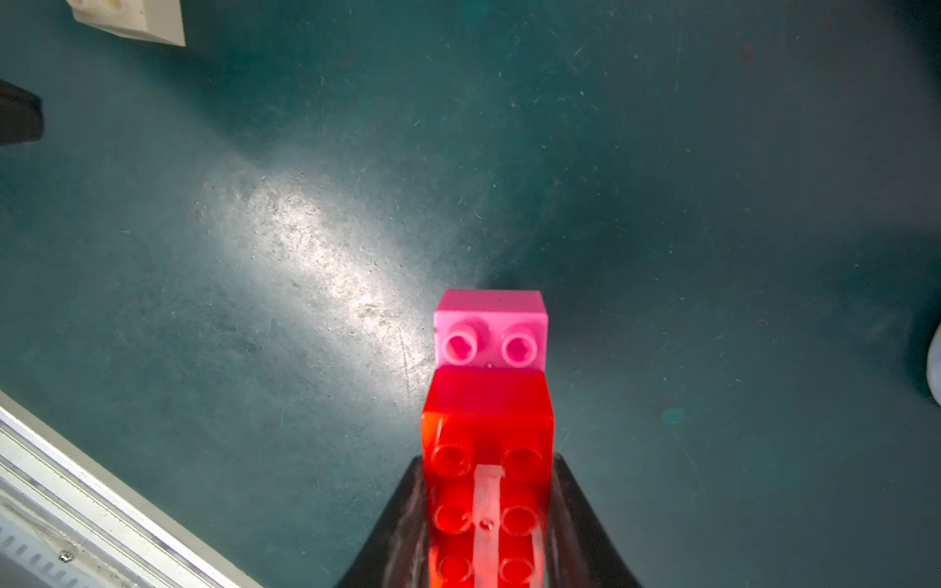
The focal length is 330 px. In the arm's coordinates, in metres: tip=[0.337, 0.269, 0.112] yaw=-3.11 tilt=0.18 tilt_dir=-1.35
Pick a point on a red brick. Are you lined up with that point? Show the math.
Red brick: at (486, 432)
Going straight down, the gripper lands at: (479, 476)
Offset right in the image ~ 0.003 m
Offset up in the image ~ 0.025 m
Image right, in the arm's axes = (cos(yaw), sin(yaw)) = (cos(-3.11), sin(-3.11)) = (-1.000, -0.032)
Image up, in the arm's axes = (-sin(yaw), cos(yaw)) = (0.032, -1.000)
Move = offset right * image right + offset up * image up = 0.003 * (-1.000, -0.032) + 0.025 * (0.032, -1.000) = (-0.002, -0.025) m
Goal = tip + move = (0.337, 0.269) + (-0.002, -0.025) = (0.335, 0.244) m
Length of the move = sqrt((-0.002)**2 + (-0.025)**2) = 0.025 m
Lined up (within 0.02 m)? 0.025 >= 0.02, so no
